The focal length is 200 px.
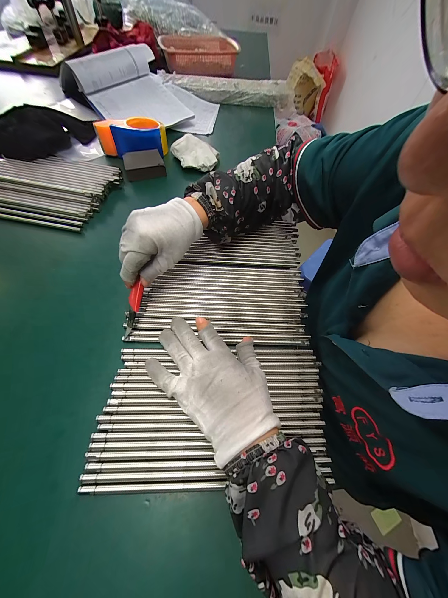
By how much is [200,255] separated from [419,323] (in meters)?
0.281

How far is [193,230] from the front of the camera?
0.258 metres

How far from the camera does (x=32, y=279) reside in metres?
0.308

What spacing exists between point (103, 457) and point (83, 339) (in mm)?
141

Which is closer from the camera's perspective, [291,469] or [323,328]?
[291,469]

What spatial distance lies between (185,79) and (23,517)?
101.4cm

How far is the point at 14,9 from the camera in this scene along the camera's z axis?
0.798 metres

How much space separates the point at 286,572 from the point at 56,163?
0.684 m

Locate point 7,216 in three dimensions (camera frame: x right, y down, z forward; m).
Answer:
(-0.378, -0.145, 0.356)

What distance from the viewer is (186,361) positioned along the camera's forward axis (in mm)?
235

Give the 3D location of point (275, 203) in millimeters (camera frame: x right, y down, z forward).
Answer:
(77, -143, 305)

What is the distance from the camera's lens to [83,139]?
501mm

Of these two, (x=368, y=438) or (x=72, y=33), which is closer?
(x=368, y=438)

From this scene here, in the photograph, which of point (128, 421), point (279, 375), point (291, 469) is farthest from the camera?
point (279, 375)

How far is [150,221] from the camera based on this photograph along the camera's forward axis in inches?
9.20

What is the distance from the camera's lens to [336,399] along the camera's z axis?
226mm

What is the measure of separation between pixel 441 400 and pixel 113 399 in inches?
11.19

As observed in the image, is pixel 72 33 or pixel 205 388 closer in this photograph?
pixel 205 388

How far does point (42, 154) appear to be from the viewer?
0.445 meters

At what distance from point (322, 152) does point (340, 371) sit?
26.2 cm

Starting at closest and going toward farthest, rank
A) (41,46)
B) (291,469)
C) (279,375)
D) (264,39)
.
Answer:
(291,469), (279,375), (41,46), (264,39)

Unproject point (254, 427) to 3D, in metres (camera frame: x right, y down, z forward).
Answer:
(0.027, 0.113, 0.179)

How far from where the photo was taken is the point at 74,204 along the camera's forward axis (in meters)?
0.369
